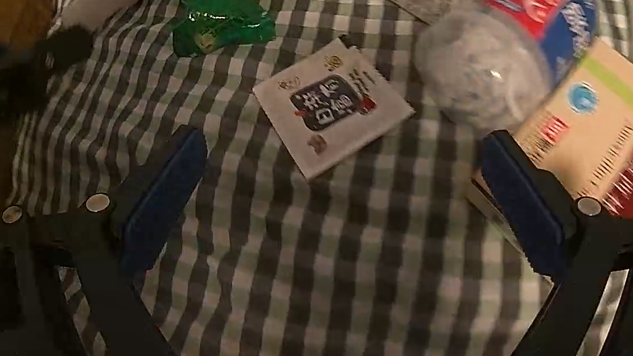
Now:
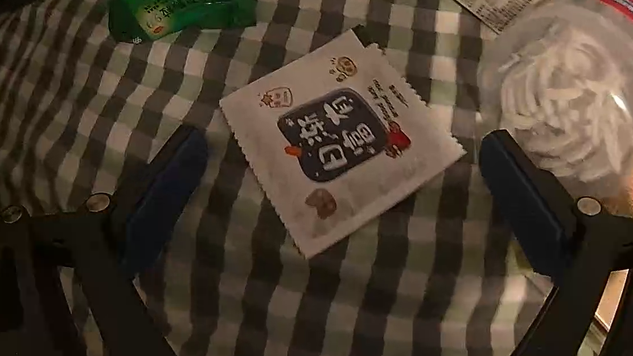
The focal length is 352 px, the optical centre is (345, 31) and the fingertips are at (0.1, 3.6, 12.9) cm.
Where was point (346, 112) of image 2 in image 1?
[334, 89]
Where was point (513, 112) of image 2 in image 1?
[443, 84]
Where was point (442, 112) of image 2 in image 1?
[399, 86]
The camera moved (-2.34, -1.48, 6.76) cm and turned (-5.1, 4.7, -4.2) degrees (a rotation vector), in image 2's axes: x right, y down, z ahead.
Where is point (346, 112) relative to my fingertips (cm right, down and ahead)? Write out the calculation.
Same point in image 1: (334, 89)
Lens distortion: small
Without the rotation = (334, 89) rotated by (5.1, -4.7, 4.2) degrees = (302, 55)
Disparity in y = 55 − 112 = -57 px
Pixels from centre = 55 − 31 = 24 px
Depth = (focal length × move down − pixels from centre × move ahead) / disparity = (352 × (-1.48) − 24 × 6.76) / (-57) = (-520.96 − 162.24) / (-57) = -683.2 / (-57) = 12.0 cm
Right of the camera = (x − centre x) × depth / focal length = (346 − 345) × 12.0 / 352 = 0.0 cm
Down from the camera = (y − centre y) × depth / focal length = (112 − 31) × 12.0 / 352 = 2.8 cm
Offset = (right, down, depth) − fingertips = (0.0, 2.8, 12.0) − (0.1, 3.6, 12.9) = (-0.1, -0.8, -0.9) cm
Between the fingers? maybe
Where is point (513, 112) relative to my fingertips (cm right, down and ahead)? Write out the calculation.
Same point in image 1: (443, 84)
Lens distortion: too large to triangulate
Depth by eye ≈ 11.1 cm
Right of the camera ≈ 5.9 cm
Down from the camera ≈ 2.8 cm
Offset = (right, down, depth) − fingertips = (5.9, 2.8, 11.1) − (0.1, 3.6, 12.9) = (5.8, -0.8, -1.8) cm
Between the fingers? no
